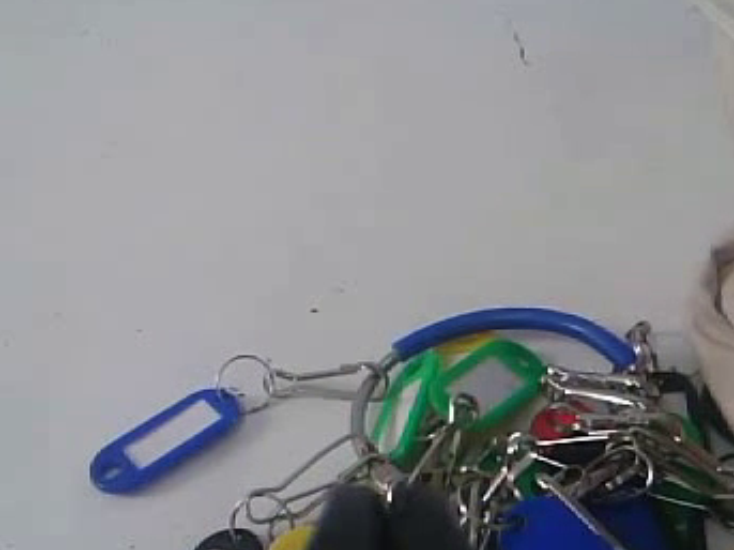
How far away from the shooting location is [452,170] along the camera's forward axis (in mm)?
411

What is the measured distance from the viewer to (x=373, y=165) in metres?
0.418

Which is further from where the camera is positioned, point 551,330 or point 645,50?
point 645,50

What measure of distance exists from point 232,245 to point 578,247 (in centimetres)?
12.5

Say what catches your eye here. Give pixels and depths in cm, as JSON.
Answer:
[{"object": "key tags", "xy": [553, 508], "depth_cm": 25.9}]

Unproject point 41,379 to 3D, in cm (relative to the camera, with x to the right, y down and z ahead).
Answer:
(-10.5, 3.4, 34.1)

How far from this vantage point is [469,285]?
0.359 m

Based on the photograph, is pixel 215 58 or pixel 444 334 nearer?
pixel 444 334

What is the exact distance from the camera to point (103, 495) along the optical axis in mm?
303

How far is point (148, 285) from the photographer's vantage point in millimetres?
373

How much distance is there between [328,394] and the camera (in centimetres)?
32.5

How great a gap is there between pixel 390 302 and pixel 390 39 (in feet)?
0.606

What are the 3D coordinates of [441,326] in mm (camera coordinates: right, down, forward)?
(24, 17, 338)

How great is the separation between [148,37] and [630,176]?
0.827 ft

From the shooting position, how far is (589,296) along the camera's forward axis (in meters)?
0.349

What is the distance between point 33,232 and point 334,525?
32.6cm

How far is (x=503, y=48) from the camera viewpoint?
18.96 inches
